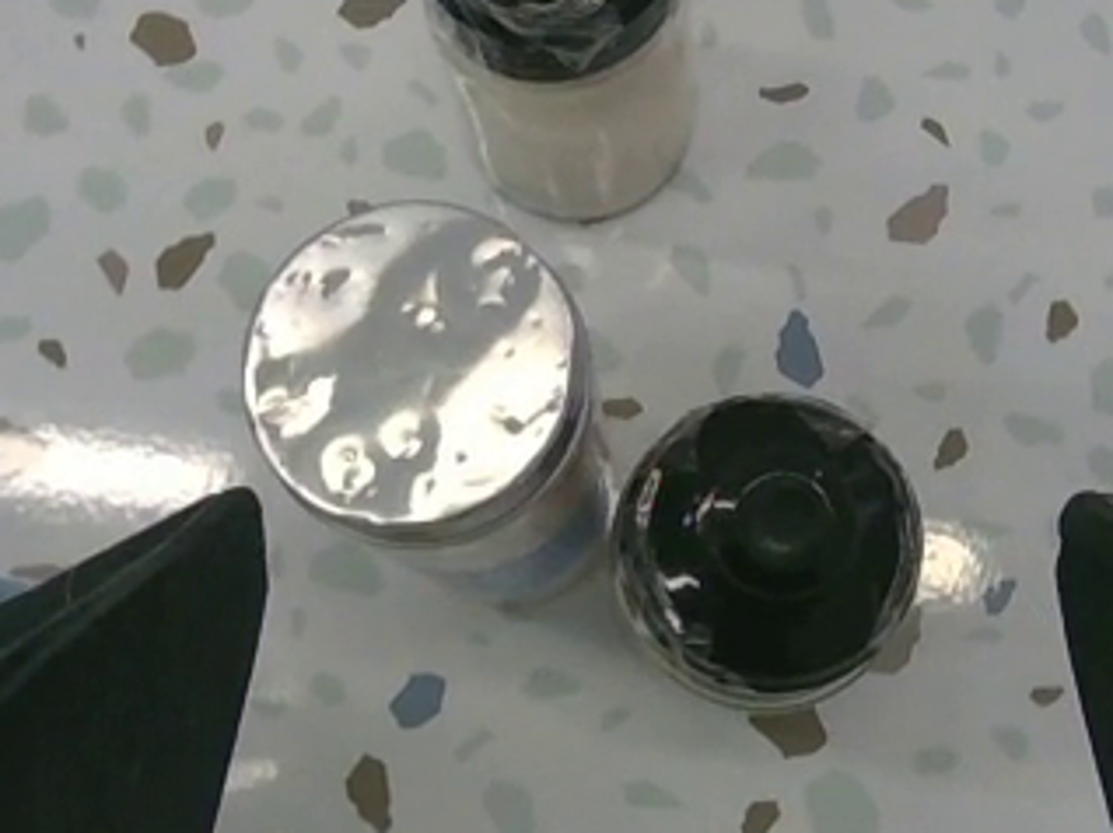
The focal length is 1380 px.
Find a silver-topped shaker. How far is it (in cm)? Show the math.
Location: (421, 390)
Edges: (371, 545), (523, 241)
Apparent size = sqrt((523 - 371)^2 + (545 - 241)^2) = 340 px
Real size ≈ 5.7 cm
Depth = focal length * real size / apparent size = 1380 * 5.7 / 340 = 23.1 cm
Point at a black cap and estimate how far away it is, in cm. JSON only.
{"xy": [771, 530], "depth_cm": 22.9}
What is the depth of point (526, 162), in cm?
35.8
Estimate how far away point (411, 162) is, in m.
0.399
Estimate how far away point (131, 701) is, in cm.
11.6
